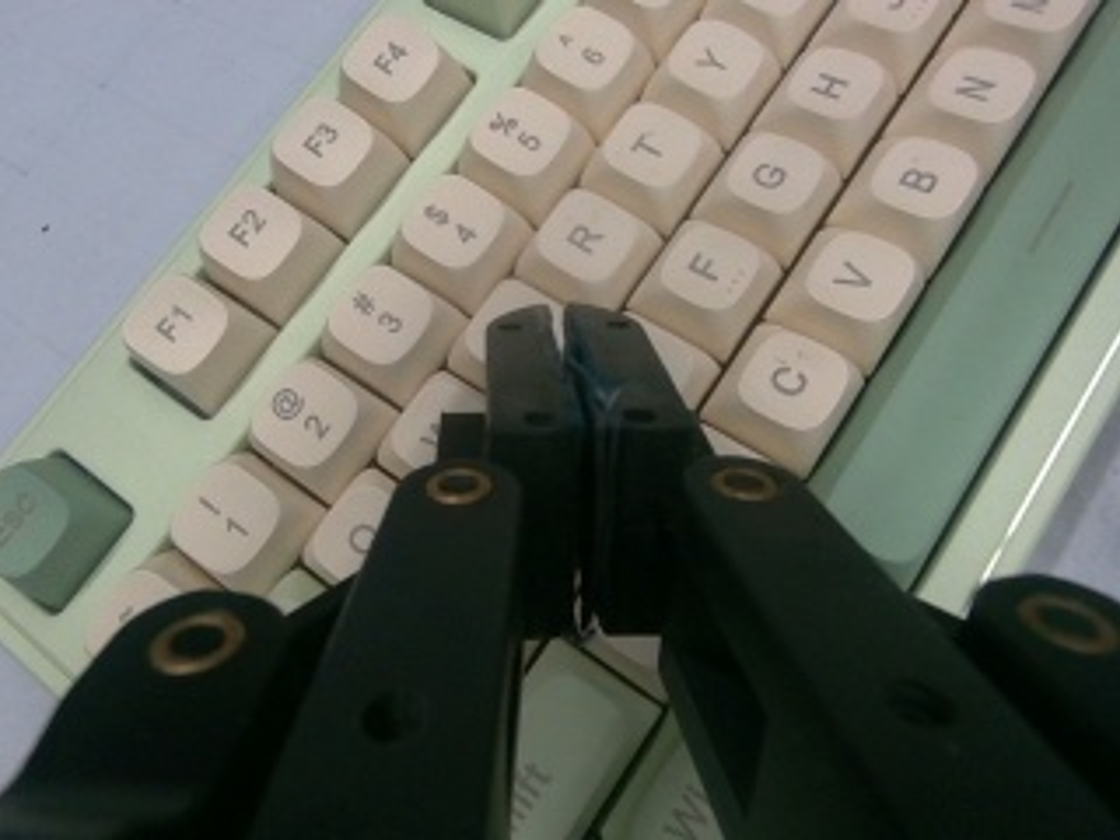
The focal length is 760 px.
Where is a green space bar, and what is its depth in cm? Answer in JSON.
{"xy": [936, 404], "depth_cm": 10.4}
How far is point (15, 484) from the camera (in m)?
0.113
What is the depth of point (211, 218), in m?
0.122
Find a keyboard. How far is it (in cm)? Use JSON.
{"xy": [887, 194], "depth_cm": 11.3}
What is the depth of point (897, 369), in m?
0.108
